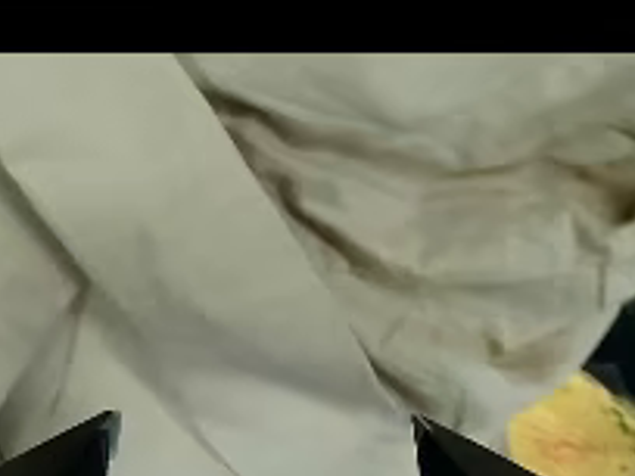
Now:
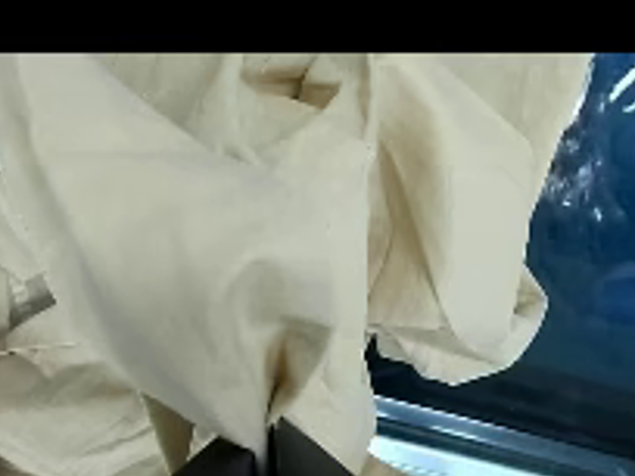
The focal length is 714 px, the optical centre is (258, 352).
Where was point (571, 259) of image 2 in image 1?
out of view
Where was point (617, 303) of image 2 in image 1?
out of view
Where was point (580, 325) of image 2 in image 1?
out of view
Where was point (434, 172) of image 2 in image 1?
out of view
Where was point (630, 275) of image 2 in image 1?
out of view
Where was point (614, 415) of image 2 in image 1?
out of view
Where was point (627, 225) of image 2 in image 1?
out of view
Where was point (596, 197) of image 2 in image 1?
out of view
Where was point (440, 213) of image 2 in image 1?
out of view
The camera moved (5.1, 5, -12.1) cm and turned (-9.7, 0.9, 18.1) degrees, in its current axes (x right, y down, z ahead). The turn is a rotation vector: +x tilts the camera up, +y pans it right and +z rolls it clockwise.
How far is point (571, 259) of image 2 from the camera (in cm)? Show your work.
In image 1: out of view, so can't triangulate
Estimated depth ~ 38.5 cm
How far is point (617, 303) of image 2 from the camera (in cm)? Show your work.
In image 1: out of view, so can't triangulate
Estimated depth ~ 39.1 cm
